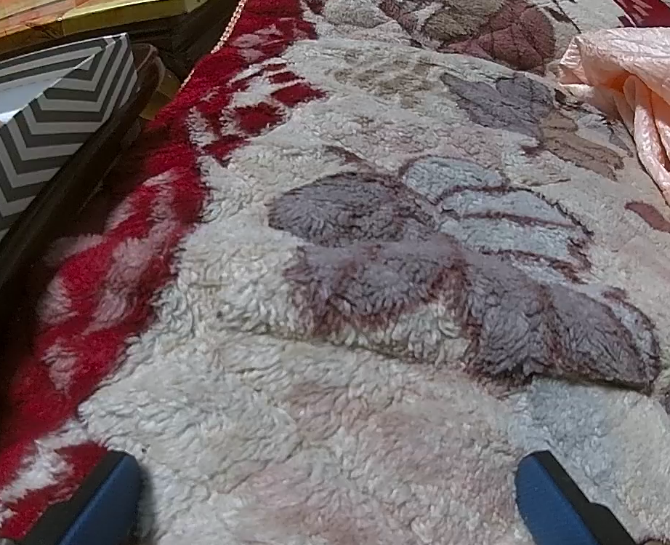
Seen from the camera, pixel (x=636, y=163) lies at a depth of 24.7 cm.
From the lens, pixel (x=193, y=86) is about 27.0 cm away.
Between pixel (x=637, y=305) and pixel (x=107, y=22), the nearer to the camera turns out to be pixel (x=637, y=305).
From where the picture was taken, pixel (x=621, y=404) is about 11.5 cm away.
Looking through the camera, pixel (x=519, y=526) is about 8.9 cm away.
